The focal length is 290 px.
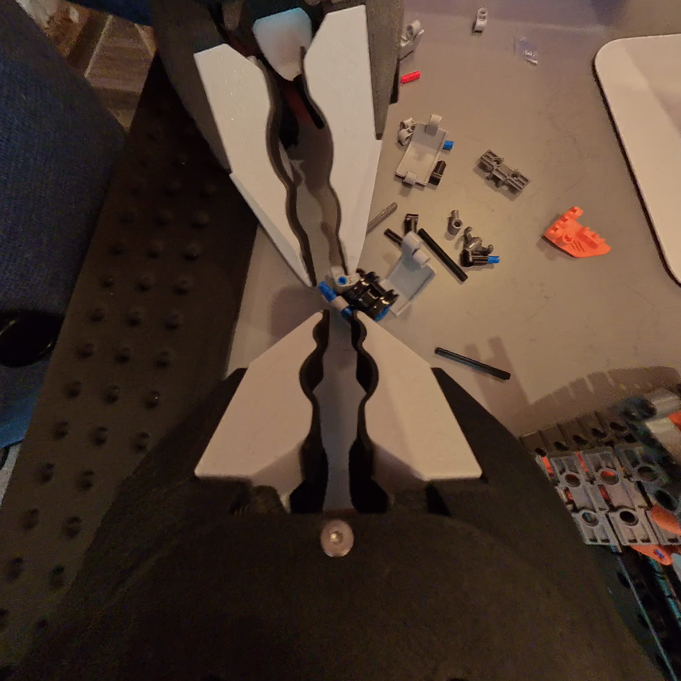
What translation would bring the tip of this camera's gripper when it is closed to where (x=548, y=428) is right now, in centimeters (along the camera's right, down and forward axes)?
(12.3, 6.7, 1.7)

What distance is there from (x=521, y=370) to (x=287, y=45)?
0.683ft

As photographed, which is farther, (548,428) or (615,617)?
(548,428)

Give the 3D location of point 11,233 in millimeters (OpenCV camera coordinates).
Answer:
(-161, -53, 140)

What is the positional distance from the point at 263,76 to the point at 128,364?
0.154 metres

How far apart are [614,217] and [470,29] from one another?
0.197m

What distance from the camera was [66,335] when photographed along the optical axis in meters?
0.163

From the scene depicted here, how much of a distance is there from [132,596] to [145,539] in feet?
0.036

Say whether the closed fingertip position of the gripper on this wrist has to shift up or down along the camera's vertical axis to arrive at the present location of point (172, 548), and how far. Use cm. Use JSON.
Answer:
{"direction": "down", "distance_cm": 5.0}

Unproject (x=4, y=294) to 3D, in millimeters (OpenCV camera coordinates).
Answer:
(-166, -23, 141)

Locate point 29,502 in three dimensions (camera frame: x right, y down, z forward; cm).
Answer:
(-15.7, 8.2, 14.4)

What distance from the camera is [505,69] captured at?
0.231m

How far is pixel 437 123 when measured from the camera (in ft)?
0.637

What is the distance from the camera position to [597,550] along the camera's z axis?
13.7 cm

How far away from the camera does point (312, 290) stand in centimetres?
19.1

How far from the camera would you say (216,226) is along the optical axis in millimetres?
178

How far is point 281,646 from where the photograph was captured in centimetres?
3.8

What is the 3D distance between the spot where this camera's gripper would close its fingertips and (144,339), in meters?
0.113

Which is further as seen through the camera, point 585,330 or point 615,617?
point 585,330

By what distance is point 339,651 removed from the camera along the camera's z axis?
38 millimetres

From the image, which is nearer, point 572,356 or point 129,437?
point 129,437

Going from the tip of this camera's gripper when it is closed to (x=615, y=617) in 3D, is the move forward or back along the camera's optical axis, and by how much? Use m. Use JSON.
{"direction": "back", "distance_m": 0.107}

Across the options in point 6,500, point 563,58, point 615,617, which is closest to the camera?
point 615,617

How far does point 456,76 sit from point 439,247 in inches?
6.18

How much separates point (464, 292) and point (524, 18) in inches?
10.15

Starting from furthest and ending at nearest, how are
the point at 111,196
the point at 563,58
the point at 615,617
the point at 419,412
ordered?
the point at 563,58
the point at 111,196
the point at 419,412
the point at 615,617

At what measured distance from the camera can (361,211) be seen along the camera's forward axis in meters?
0.137
